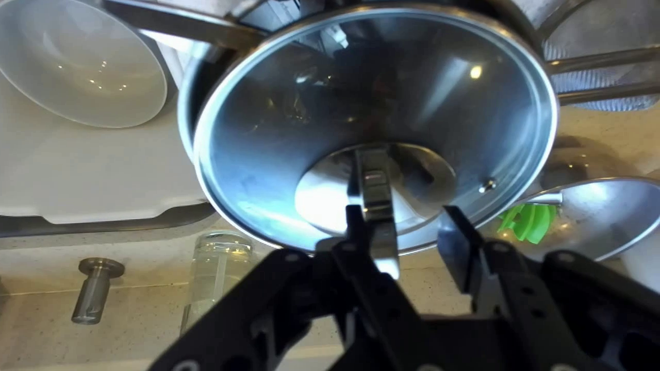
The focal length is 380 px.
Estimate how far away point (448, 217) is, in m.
0.157
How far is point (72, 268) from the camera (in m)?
0.479
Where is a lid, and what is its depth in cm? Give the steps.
Pixel: (411, 79)
Opposite edges: (198, 123), (554, 131)
Apparent size = √((554 − 198)² + (131 − 123)²) = 356 px
Actual size ≈ 15.6 cm
Distance from the camera = focal length × actual size / apparent size = 380 × 15.6 / 356 = 16.7 cm
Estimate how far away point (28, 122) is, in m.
0.463
